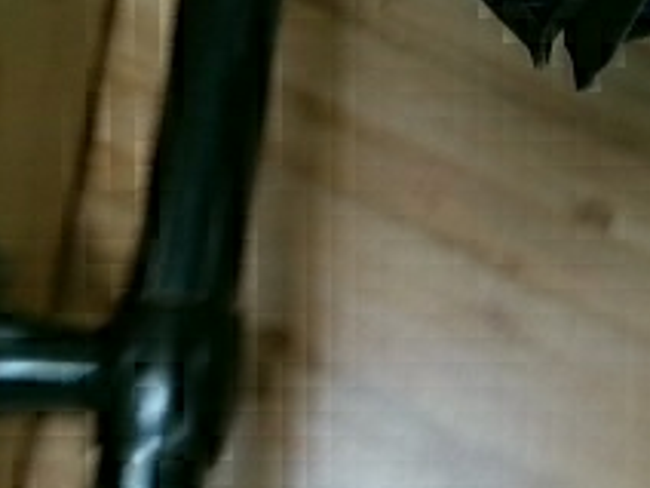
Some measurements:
Measure how much further back point <81, 247> is relative to point <7, 41>. -> 1.8 inches.
For the log: distance between point <130, 164> and point <173, 458>? -> 4.4 inches.
Which is farther out, point <173, 458> or point <535, 228>? -> Point <535, 228>.
Give the depth of point <130, 164> relative to the camera. -> 10.3 inches.
Can you tell how far point <581, 121> is from the camera? -> 9.8 inches.
Depth reading at point <614, 326>? -> 9.4 inches.
How much is the distance from point <81, 247> to point <7, 41>? -> 2.5 inches.
What distance is there between point <614, 326> and point <581, 121>? -> 2.2 inches.
